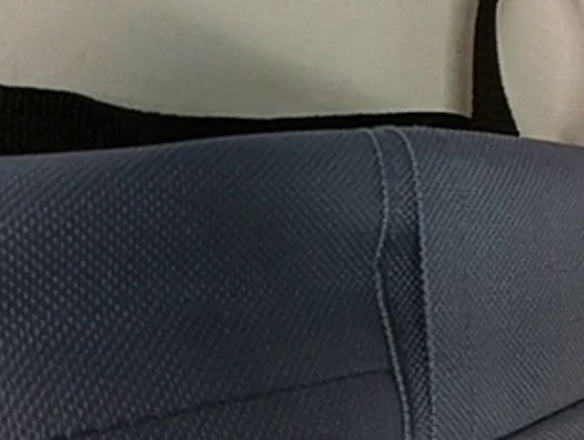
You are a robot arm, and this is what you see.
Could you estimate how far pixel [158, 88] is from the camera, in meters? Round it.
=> 0.12
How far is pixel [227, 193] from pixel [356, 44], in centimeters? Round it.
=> 6
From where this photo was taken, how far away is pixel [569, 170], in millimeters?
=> 128
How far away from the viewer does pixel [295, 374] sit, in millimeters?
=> 90
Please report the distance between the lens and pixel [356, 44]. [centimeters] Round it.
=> 14
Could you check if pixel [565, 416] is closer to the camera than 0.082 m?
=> No
